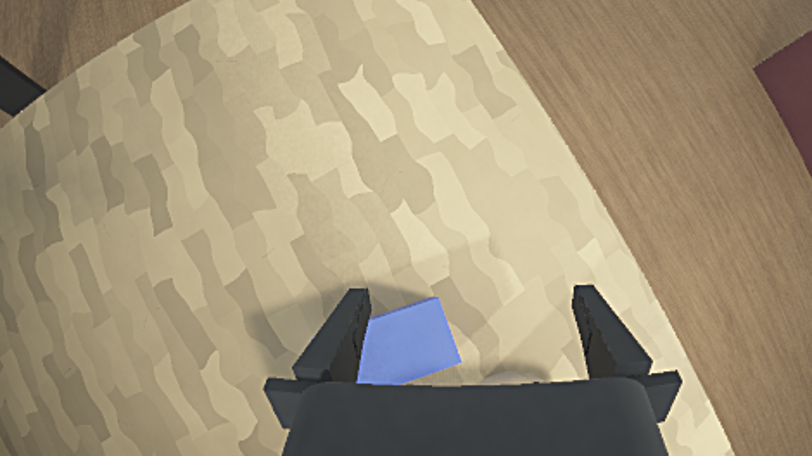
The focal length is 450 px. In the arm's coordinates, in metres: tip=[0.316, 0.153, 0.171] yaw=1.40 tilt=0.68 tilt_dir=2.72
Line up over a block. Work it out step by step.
Block: pixel (406, 344)
Spot straight below the gripper: (425, 292)
Error right in the image ≈ -0.017 m
Error up in the image ≈ -0.036 m
Image right, in the arm's axes = (cos(yaw), sin(yaw)) = (cos(1.40), sin(1.40)) = (0.170, 0.985)
Image up, in the arm's axes = (-sin(yaw), cos(yaw)) = (-0.985, 0.170)
Move = error right × image right + error up × image up = -0.017 × (0.170, 0.985) + (-0.036) × (-0.985, 0.170) = (0.033, -0.023) m
Target = tip + move = (0.316, 0.153) + (0.033, -0.023) = (0.349, 0.130) m
Length of the move = √(0.033² + (-0.023)²) = 0.040 m
Already lined up (within 0.02 m)? 0.040 ≥ 0.02, so no
